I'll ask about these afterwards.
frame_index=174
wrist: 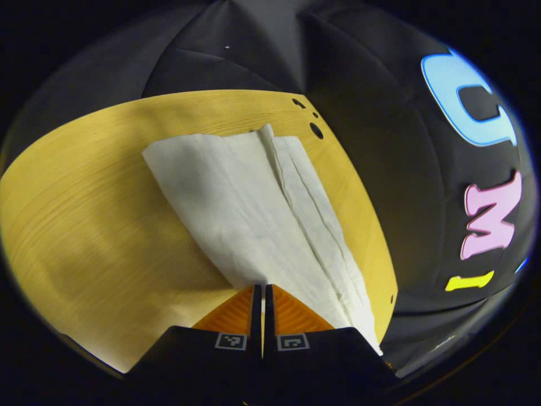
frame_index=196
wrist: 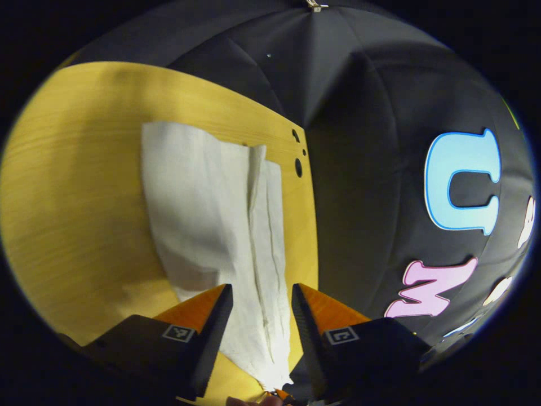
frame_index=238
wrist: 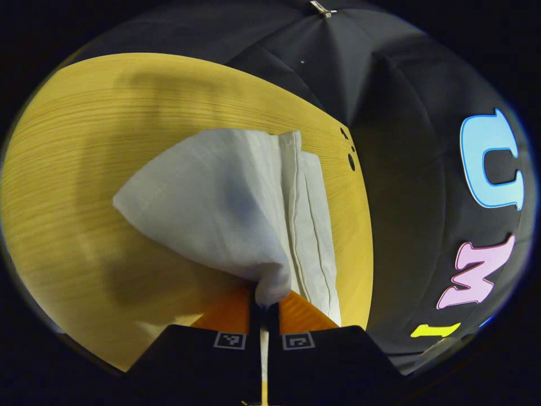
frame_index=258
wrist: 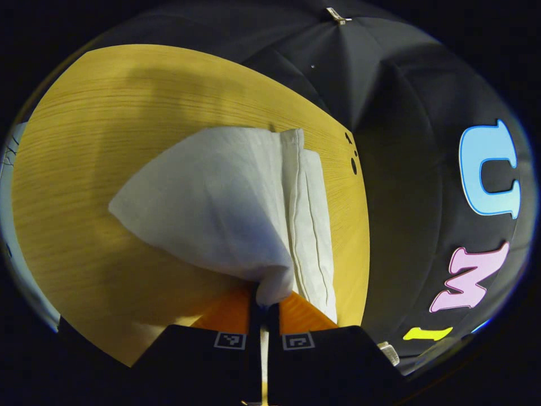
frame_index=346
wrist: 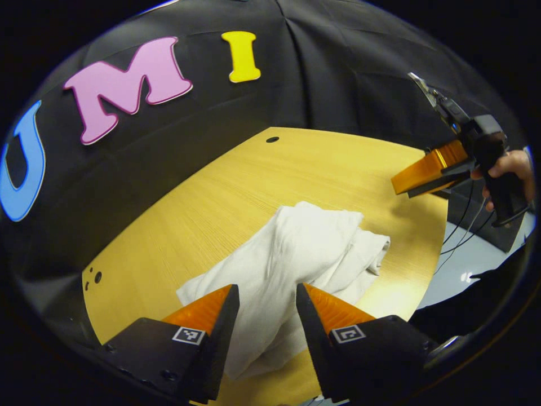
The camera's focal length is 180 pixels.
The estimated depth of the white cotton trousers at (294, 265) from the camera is 16.6 cm.
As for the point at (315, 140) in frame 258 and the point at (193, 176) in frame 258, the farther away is the point at (315, 140) in frame 258.
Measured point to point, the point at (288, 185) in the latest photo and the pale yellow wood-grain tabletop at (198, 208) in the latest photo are 25.5 cm apart.
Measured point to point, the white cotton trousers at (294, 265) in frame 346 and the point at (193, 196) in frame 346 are 46.8 cm apart.
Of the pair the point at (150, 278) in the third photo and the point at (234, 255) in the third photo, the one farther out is the point at (234, 255) in the third photo.
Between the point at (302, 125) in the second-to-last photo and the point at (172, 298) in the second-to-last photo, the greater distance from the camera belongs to the point at (302, 125) in the second-to-last photo.
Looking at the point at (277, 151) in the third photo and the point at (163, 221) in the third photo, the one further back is the point at (277, 151) in the third photo.
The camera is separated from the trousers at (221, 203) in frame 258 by 12.3 cm.
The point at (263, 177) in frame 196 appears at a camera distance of 28.9 cm.
